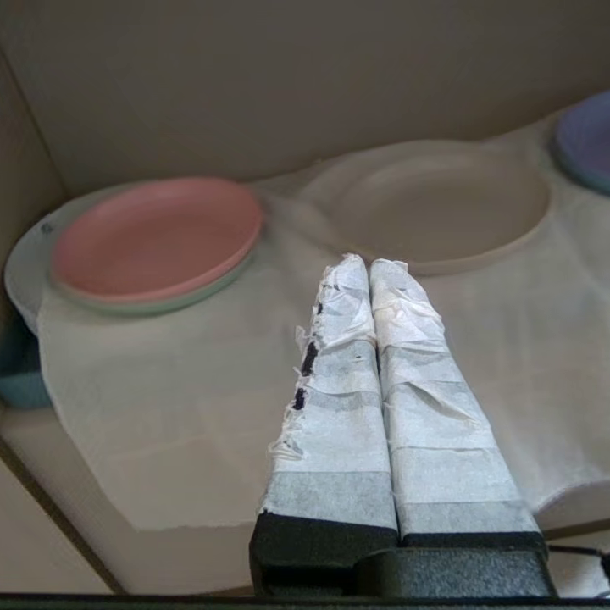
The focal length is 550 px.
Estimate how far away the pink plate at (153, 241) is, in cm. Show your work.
Actual size ≈ 19.3 cm
Edge pixels: (53, 260), (261, 222)
Size in the image = √((261 - 53)² + (260 - 222)²) = 211 px
Depth = focal length × actual size / size in the image = 550 × 19.3 / 211 = 50.3 cm
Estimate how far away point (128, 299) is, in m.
0.445
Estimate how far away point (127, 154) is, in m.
0.701
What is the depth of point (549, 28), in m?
0.658
